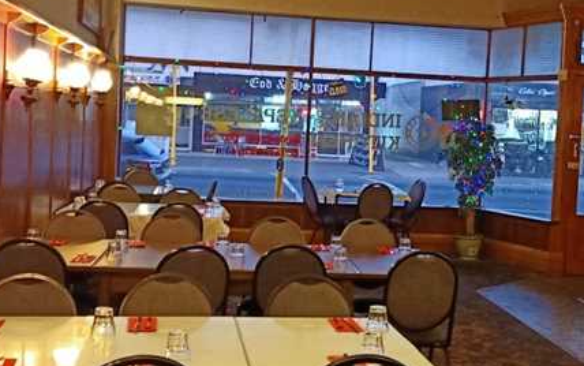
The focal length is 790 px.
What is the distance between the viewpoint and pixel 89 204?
6890mm

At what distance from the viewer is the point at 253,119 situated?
1073cm

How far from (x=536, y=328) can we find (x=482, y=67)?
15.6 feet

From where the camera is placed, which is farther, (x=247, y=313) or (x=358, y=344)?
(x=247, y=313)

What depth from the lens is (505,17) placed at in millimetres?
10370

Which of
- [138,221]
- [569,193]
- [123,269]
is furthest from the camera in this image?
[569,193]

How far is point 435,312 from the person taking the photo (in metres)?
5.01

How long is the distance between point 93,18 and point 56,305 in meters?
5.26

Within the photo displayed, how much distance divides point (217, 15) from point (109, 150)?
223cm

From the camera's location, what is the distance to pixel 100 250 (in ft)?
18.5

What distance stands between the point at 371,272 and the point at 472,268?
4822 mm

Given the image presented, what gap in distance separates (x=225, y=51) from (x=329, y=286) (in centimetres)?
679

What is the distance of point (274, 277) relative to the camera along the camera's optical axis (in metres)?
5.07

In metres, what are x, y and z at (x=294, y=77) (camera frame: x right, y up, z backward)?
(0.03, 1.42, -10.60)

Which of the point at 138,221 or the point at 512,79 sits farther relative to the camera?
the point at 512,79

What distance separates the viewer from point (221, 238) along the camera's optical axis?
6732 mm

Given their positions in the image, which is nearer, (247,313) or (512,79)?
(247,313)

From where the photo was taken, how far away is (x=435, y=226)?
35.8ft

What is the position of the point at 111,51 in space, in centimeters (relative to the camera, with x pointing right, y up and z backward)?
(-224, 164, -992)

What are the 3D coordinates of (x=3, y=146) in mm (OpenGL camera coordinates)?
(-1866, 238, -5228)

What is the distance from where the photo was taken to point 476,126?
10179mm

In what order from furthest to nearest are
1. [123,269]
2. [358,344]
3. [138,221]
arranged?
1. [138,221]
2. [123,269]
3. [358,344]

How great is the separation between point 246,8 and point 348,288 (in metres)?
5.92
